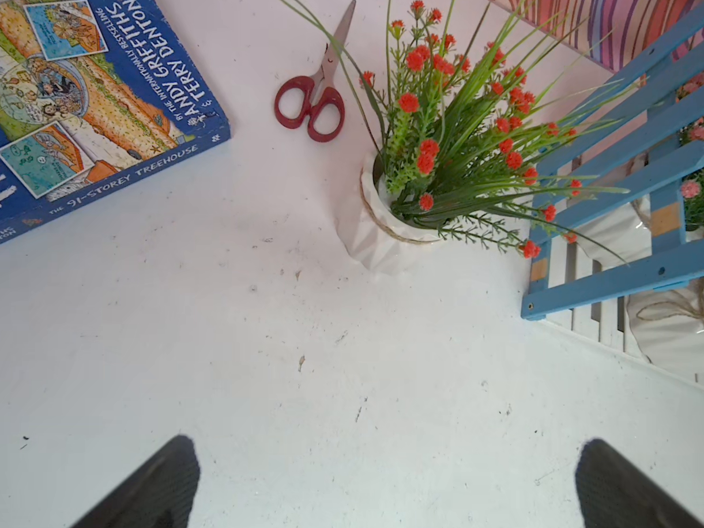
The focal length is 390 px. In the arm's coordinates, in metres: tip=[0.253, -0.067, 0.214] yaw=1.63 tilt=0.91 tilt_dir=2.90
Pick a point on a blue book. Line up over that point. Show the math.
Blue book: pixel (0, 112)
Going straight down, the gripper lands at: (275, 425)
Error right in the picture ≈ -0.196 m
Error up in the picture ≈ 0.177 m
Picture right, in the arm's axes = (cos(yaw), sin(yaw)) = (cos(1.63), sin(1.63)) = (-0.059, 0.998)
Picture up, in the arm's axes = (-sin(yaw), cos(yaw)) = (-0.998, -0.059)
Move = error right × picture right + error up × picture up = -0.196 × (-0.059, 0.998) + 0.177 × (-0.998, -0.059) = (-0.165, -0.206) m
New position = tip + move = (0.253, -0.067) + (-0.165, -0.206) = (0.088, -0.273) m
Distance to move = √((-0.165)² + (-0.206)²) = 0.264 m
Lined up before moving (within 0.02 m)? 0.264 ≥ 0.02, so no
